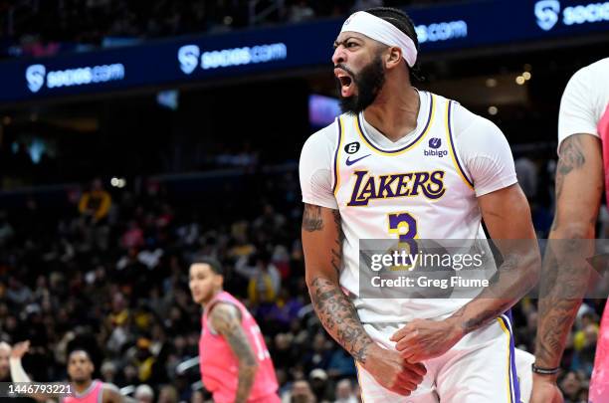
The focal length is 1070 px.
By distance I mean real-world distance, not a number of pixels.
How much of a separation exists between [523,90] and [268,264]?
10.1 m

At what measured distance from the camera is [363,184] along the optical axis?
159 inches

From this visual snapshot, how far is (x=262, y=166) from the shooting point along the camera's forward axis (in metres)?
20.1

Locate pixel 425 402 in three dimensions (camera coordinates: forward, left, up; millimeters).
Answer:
(3963, -447, -742)

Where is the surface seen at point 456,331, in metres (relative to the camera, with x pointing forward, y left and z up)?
(3.81, -0.54, -0.46)

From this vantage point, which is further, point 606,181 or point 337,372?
point 337,372

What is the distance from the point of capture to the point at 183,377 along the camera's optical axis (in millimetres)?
12688

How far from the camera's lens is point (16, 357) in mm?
7441

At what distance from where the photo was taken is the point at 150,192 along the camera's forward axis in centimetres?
2055

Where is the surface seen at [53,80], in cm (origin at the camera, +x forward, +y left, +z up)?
(1753, 411, 198)

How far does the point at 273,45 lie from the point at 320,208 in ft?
39.6

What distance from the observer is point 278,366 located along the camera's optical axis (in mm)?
12734

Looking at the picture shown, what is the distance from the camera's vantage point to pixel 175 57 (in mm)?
16688

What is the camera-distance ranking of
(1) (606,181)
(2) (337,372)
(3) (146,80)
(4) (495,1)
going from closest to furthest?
(1) (606,181) < (2) (337,372) < (4) (495,1) < (3) (146,80)

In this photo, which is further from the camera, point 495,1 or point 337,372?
point 495,1

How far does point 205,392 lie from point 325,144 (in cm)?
833

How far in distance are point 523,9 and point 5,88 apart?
8.81 meters

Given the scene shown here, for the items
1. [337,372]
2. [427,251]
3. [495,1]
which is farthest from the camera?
[495,1]

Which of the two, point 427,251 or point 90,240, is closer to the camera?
point 427,251

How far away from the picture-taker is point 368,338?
3943 mm

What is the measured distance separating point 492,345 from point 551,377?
3.36 ft

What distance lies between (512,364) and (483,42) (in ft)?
36.0

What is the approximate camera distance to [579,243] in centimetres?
285
